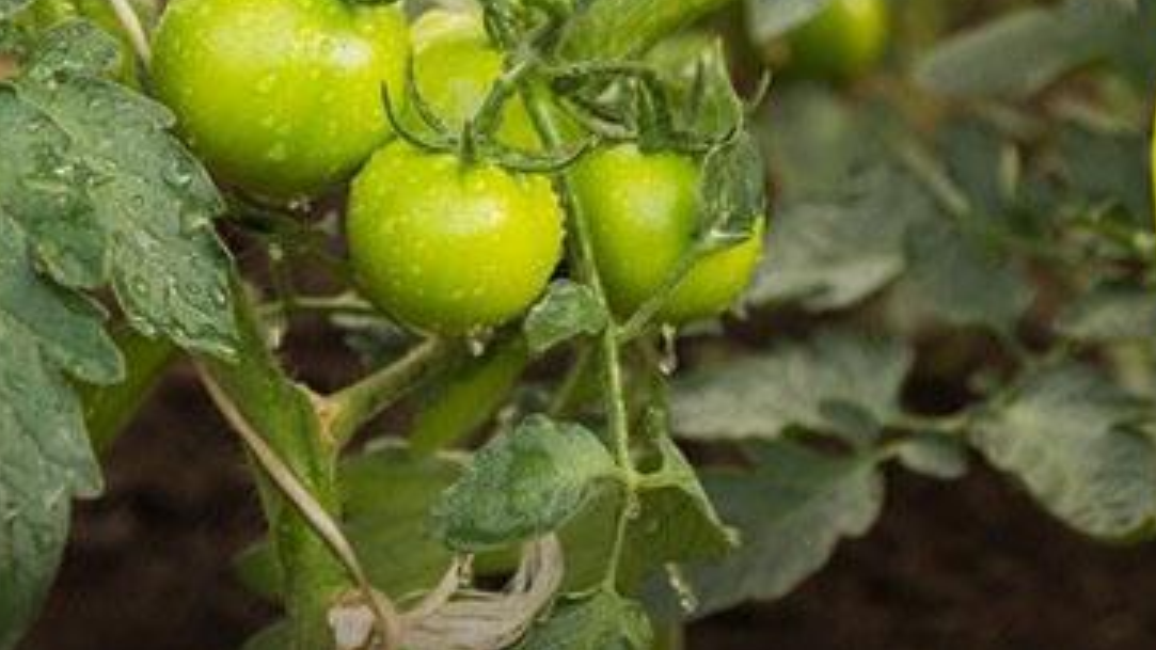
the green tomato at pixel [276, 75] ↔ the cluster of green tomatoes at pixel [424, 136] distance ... 0.031 m.
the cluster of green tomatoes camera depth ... 0.711 m.
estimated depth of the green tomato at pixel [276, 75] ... 0.702 m.
